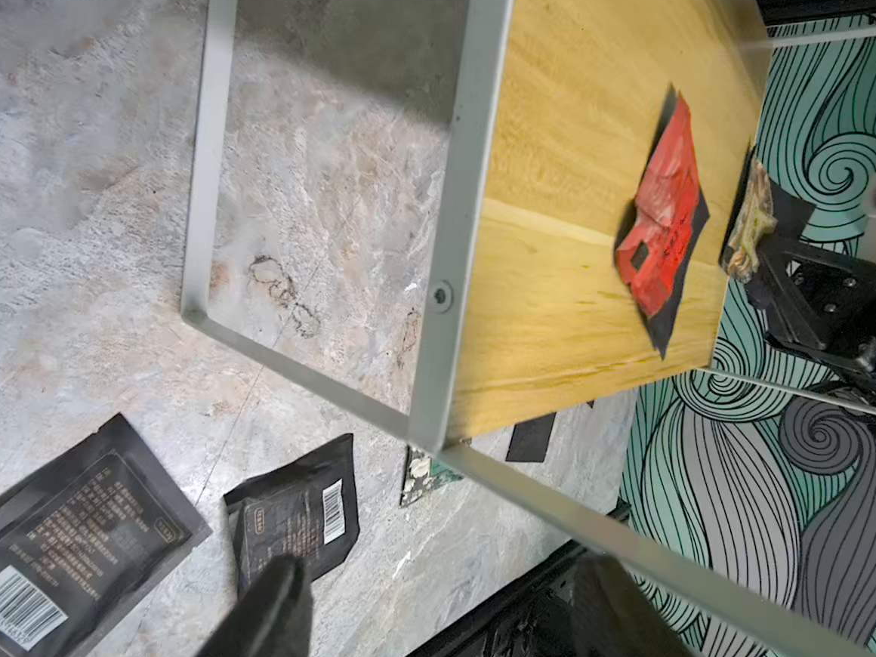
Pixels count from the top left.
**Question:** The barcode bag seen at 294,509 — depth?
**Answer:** 29.3 cm

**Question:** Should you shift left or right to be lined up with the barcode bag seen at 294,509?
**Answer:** Left

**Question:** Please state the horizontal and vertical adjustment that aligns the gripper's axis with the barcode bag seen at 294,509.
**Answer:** 8.6 cm left / 14.8 cm down

